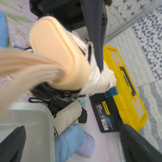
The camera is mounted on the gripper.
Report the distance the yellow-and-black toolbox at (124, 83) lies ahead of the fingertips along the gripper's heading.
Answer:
Around 13.3 inches.
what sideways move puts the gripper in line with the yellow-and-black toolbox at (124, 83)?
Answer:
Right by 8.7 inches.
